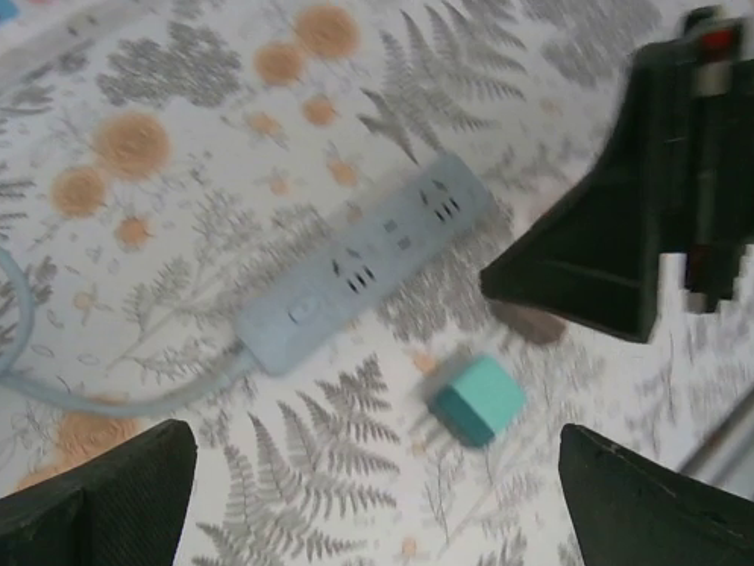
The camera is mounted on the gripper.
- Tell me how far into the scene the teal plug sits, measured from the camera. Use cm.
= 34.6
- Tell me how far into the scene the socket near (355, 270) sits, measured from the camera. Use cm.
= 34.1
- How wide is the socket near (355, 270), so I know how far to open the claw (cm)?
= 4.4
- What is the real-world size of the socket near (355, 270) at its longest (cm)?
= 17.4
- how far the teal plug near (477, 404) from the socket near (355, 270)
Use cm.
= 10.4
